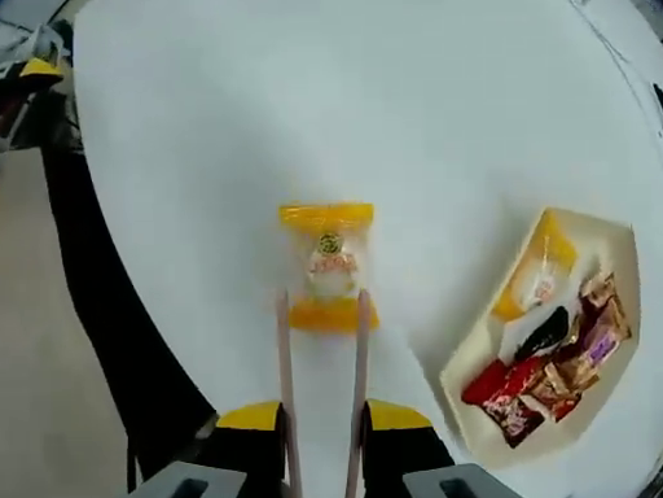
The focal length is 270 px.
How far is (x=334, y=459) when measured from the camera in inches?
6.92

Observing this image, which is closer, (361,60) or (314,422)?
(361,60)

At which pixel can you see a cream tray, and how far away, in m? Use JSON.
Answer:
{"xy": [543, 245], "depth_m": 0.125}

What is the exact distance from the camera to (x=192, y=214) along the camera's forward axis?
0.168 meters

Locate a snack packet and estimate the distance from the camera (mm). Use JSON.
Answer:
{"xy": [326, 265], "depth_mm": 146}

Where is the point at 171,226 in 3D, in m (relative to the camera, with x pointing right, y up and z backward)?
(-0.112, 0.018, -0.170)

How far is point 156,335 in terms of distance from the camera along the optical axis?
17.9cm

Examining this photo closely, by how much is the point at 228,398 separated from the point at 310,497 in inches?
5.40

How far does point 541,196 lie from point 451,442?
0.203 m

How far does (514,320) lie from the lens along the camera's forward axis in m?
0.133

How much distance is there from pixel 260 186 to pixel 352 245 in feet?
0.221

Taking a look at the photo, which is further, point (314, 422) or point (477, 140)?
point (314, 422)

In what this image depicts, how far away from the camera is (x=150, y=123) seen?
16.5 cm

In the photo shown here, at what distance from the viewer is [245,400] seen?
0.176 meters

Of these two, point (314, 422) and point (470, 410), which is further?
point (314, 422)

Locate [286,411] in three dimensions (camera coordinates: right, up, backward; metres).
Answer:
(-0.018, -0.065, -0.095)

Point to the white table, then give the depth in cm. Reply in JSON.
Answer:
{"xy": [333, 83], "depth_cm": 15.5}

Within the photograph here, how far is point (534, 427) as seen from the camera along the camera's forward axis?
142 mm

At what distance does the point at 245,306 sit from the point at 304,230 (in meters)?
0.066

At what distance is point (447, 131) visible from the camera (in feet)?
0.497
